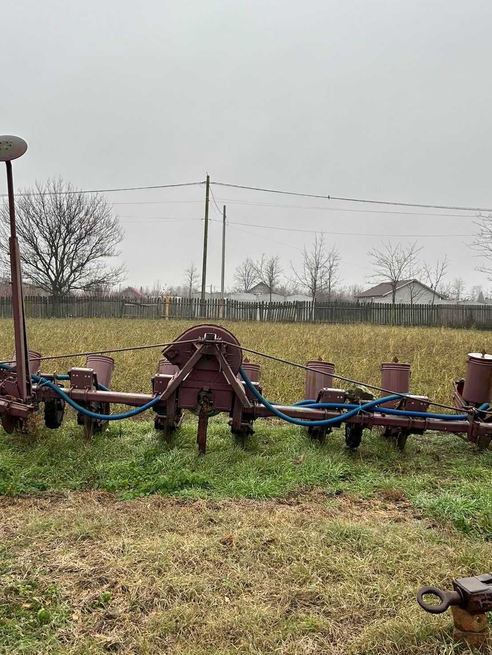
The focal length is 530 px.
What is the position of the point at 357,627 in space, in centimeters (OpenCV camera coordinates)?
(48, 129, 234)

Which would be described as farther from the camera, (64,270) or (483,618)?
(64,270)

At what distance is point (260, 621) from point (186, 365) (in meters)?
2.52

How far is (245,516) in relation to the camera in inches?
138

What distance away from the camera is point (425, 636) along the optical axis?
228 cm

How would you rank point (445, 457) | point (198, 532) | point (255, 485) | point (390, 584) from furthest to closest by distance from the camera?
point (445, 457)
point (255, 485)
point (198, 532)
point (390, 584)

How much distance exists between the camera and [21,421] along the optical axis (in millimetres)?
5001

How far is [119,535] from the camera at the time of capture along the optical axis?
123 inches

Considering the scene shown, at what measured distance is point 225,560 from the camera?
2.86 metres

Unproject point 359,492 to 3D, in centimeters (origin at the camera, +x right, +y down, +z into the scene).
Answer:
(85, 125, 411)

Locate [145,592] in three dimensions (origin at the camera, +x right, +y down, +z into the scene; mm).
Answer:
(-481, 1259, 2523)

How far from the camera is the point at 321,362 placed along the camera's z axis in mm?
5724

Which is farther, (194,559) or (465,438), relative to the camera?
(465,438)

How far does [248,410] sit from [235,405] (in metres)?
0.12

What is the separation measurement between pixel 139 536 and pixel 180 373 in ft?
5.57

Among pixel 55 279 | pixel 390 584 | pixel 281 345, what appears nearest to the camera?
pixel 390 584

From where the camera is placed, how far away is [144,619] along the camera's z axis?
2.33 meters

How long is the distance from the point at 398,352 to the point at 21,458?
31.0 feet

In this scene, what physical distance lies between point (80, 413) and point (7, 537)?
197 cm

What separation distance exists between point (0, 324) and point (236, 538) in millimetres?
18219

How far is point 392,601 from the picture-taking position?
2526 millimetres

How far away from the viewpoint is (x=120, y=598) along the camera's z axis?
8.15ft
